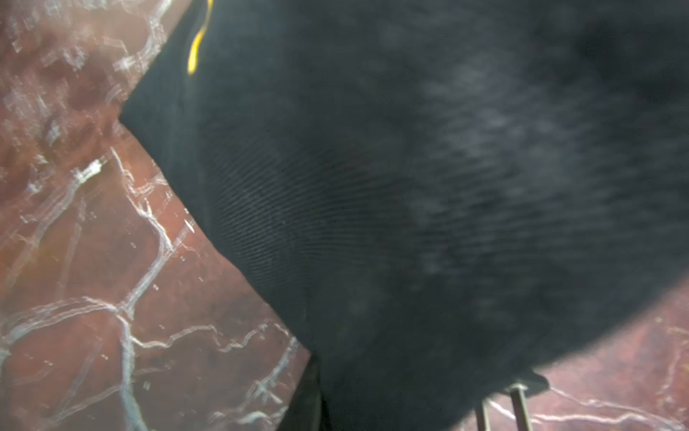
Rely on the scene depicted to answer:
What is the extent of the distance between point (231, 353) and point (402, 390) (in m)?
0.111

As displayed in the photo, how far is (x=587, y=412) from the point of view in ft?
0.351

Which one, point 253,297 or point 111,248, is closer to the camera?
point 253,297

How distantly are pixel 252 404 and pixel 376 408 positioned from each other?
9.9cm

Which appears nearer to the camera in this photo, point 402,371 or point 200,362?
point 402,371

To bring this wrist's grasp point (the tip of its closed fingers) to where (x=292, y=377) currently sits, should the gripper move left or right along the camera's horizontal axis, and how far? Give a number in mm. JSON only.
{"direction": "left", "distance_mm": 28}

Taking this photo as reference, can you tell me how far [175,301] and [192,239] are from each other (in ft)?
0.122

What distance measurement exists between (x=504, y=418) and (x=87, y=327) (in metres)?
0.251

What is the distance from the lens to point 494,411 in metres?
0.113

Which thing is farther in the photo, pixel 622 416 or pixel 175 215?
pixel 175 215

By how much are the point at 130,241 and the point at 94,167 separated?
68mm

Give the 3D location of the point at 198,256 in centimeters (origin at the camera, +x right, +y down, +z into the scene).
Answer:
(-9.4, 2.5, 15.5)

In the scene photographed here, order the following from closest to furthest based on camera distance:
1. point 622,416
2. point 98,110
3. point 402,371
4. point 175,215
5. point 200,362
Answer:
point 402,371 → point 622,416 → point 200,362 → point 175,215 → point 98,110

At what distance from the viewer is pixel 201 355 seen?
0.143 metres

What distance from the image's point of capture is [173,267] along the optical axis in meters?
0.157

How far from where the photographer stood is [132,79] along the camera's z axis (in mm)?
192

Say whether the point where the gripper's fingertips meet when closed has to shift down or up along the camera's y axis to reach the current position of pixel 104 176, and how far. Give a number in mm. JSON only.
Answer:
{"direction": "up", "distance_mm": 77}

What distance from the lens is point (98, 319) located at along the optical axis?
0.160 metres

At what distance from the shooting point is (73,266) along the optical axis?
171 millimetres

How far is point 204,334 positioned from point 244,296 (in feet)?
0.108

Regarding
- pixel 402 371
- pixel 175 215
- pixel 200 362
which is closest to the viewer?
pixel 402 371

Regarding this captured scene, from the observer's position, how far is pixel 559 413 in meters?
0.109

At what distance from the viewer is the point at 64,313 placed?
0.545 ft

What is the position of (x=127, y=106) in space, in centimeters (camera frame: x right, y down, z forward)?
(-16.2, -7.6, 17.9)

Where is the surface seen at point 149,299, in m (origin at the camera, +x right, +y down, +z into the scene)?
(-0.126, 0.052, 0.156)

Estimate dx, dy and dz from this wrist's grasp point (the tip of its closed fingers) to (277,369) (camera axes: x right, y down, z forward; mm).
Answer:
(-37, 30, 38)

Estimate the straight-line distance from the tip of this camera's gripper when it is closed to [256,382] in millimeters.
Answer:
73
